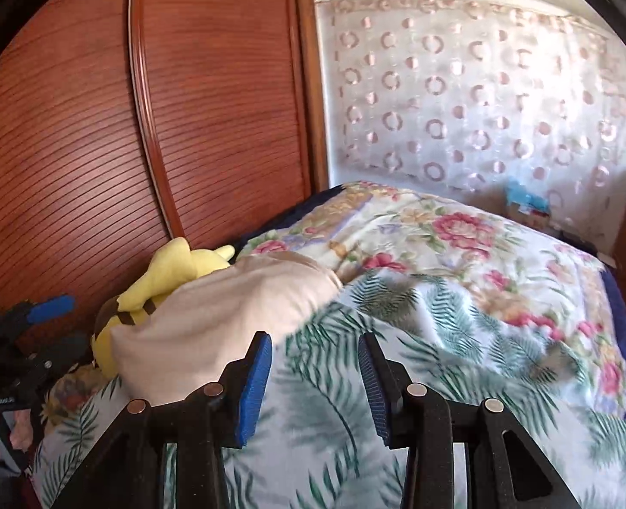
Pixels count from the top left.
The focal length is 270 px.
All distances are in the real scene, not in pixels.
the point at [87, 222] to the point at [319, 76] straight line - 1803mm
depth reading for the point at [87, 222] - 504mm
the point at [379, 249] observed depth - 875mm
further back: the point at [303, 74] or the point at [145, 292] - The point at [303, 74]
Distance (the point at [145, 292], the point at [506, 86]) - 1942mm
